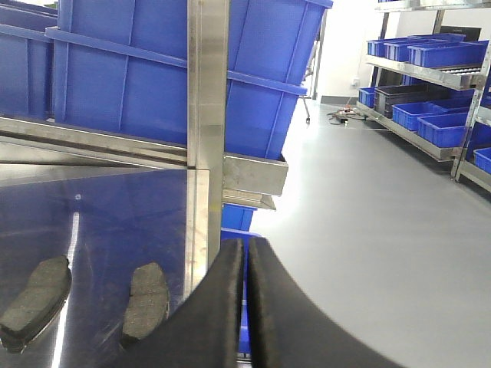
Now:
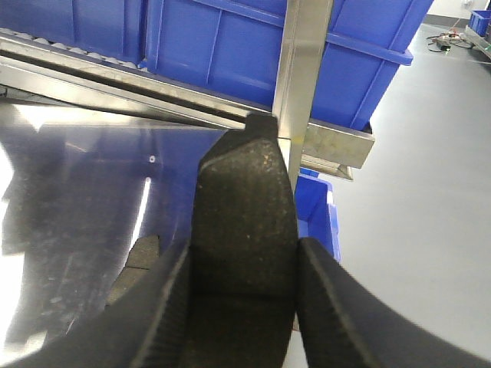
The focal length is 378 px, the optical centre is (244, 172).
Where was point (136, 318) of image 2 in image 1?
on the gripper
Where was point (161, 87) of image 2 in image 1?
[70, 135]
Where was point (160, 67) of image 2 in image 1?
[69, 118]
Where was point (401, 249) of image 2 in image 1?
[340, 299]
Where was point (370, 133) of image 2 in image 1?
[283, 161]
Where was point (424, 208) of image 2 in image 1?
[353, 256]
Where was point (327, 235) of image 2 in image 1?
hidden
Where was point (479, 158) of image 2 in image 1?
[391, 206]
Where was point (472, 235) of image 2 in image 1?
[401, 275]
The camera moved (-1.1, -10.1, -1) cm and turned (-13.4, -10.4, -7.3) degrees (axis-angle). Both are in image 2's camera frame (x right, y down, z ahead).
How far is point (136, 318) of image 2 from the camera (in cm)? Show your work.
In image 1: it moves with the camera, so can't triangulate
Depth ≈ 7.5 cm
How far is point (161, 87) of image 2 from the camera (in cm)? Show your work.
In image 1: (70, 135)
Lens distortion: small
Corrected for the turn = (70, 135) rotated by (13.4, 10.4, 7.3) degrees = (152, 29)
Parallax in y = 29 - 87 = -58 px
Pixels from centre = 29 - 172 = -143 px
Depth = (focal length · move down - pixels from centre · move ahead) / parallax = (378 · (-10.1) - (-143) · (-1)) / (-58) = (-3817.8 - 143) / (-58) = -3960.8 / (-58) = 68.3 cm
